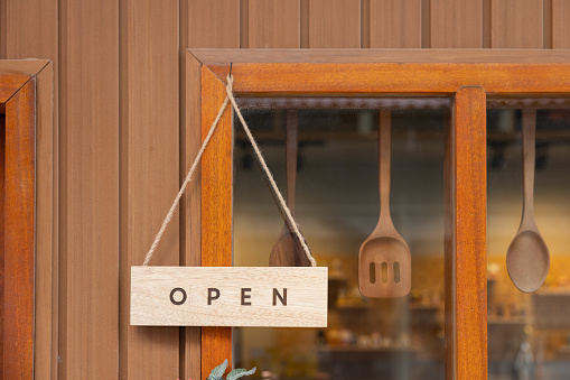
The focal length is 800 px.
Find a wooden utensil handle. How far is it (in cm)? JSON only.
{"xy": [529, 161], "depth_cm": 113.2}
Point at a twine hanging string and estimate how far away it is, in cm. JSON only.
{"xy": [261, 161], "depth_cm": 111.3}
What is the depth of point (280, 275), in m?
1.072
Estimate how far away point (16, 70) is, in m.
1.108
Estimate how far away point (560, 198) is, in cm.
113.6
